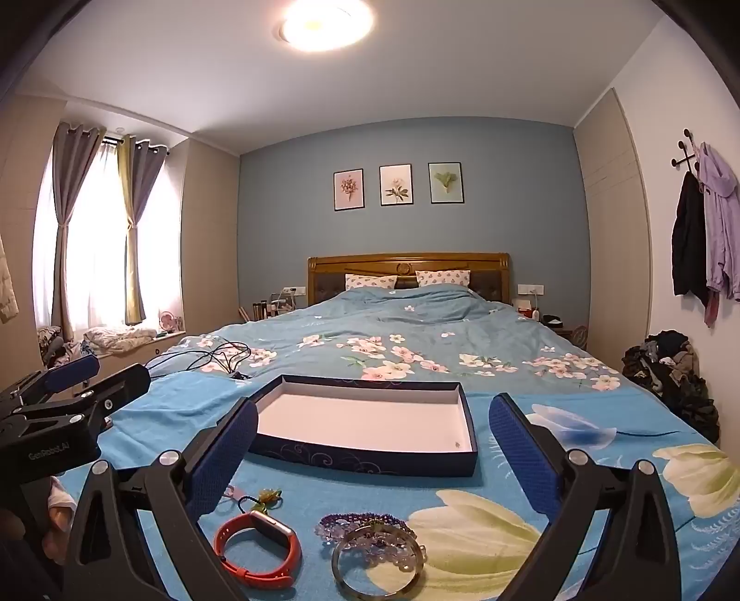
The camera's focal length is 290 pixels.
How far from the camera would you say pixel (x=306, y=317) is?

That's 162.7 centimeters.

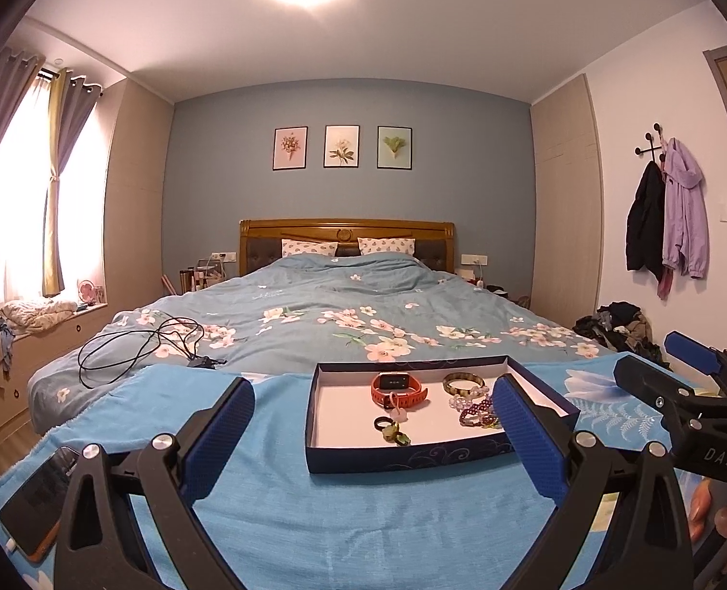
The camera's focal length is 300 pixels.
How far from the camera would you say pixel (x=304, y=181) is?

That's 235.6 centimeters.

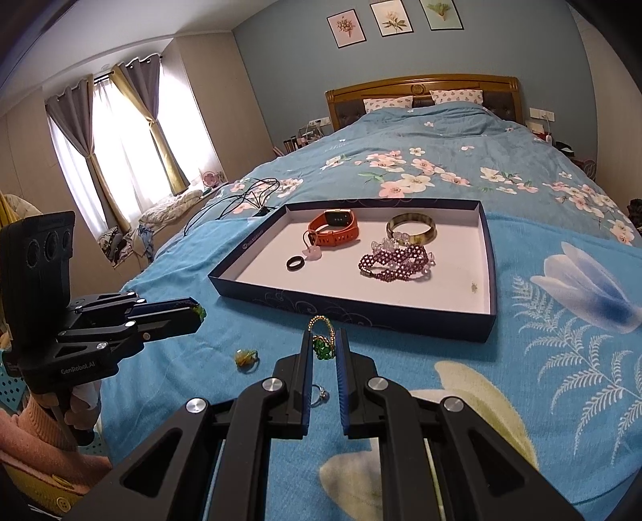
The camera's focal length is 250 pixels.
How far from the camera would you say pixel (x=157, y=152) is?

That's 189.0 centimeters.

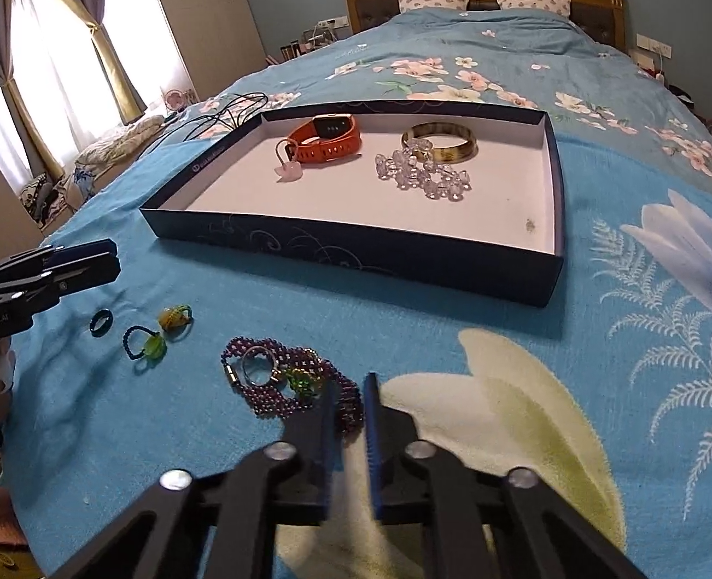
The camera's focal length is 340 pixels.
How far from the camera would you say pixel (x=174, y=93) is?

That's 197.1 centimeters.

